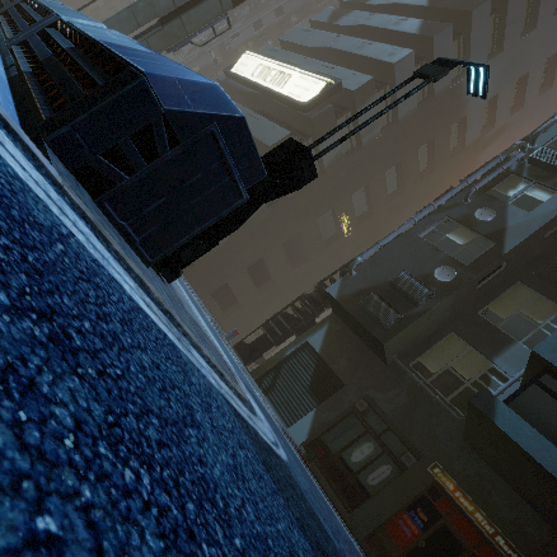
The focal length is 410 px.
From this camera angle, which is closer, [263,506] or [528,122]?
[263,506]

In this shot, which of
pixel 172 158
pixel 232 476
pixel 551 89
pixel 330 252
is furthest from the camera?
pixel 551 89

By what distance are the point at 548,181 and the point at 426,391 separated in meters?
8.79

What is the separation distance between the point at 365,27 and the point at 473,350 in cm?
2478

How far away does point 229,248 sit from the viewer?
25561 millimetres

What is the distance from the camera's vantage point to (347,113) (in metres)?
25.3

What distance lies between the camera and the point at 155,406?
169 cm

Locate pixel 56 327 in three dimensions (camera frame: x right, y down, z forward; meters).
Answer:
(-0.70, 0.15, 1.22)

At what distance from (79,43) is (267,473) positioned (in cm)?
680

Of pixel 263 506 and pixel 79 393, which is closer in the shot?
pixel 79 393

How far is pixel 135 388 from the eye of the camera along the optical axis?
5.20 ft

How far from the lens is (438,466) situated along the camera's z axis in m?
12.1

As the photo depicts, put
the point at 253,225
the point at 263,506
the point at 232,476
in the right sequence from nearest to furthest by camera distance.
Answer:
the point at 232,476 → the point at 263,506 → the point at 253,225

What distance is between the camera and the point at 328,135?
273 inches

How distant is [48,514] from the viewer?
0.69 metres

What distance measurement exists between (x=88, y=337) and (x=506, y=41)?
3518cm

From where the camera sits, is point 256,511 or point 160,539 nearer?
point 160,539

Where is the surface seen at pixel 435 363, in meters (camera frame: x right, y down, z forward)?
(5.06, 2.76, 14.09)

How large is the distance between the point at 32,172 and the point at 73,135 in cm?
175

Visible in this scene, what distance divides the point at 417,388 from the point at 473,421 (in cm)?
291

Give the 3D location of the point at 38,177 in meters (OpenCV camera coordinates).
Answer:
(-1.52, -0.64, 2.40)

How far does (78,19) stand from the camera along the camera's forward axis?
830 centimetres

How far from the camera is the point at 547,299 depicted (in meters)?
14.4
